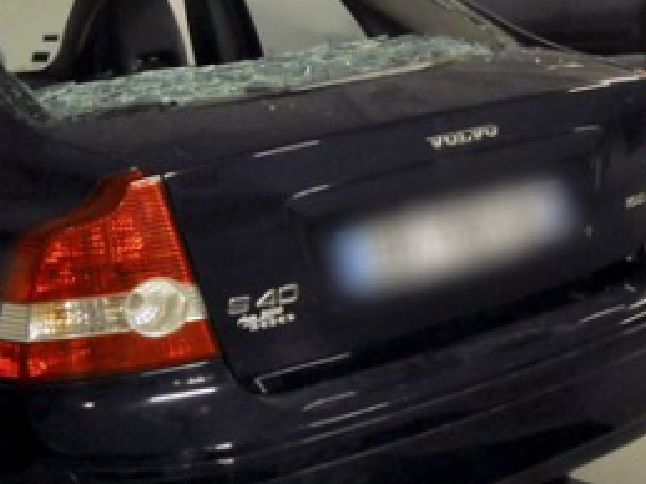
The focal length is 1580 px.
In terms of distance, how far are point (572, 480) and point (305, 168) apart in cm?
170

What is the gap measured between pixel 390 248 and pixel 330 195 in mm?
173

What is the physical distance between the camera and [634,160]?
350 centimetres

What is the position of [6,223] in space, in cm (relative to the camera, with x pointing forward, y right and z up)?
(292, -57, 3)

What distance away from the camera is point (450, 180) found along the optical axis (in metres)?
3.14

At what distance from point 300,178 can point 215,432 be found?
492 mm

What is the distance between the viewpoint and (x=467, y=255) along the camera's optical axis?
316 cm

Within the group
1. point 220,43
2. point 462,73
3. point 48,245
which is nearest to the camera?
point 48,245

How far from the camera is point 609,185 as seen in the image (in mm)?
3423

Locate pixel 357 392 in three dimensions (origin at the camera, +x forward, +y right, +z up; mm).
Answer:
(2951, 67, -280)

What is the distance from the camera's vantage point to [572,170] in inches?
132

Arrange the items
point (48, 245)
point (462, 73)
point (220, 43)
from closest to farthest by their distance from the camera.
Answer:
point (48, 245), point (462, 73), point (220, 43)

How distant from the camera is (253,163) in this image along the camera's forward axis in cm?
291

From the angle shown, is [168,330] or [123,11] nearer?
[168,330]

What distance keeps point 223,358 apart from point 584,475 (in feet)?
5.74

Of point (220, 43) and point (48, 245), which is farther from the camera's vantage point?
point (220, 43)

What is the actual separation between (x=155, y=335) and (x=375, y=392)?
43 cm

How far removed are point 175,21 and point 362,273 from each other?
1.25 metres

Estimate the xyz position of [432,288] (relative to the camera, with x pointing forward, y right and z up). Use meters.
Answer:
(3.11, 0.22, -0.09)

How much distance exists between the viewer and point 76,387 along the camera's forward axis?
2.83 m

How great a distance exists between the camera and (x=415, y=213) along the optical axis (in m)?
3.08

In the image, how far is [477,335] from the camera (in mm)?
3184

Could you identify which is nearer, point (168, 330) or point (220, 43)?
point (168, 330)
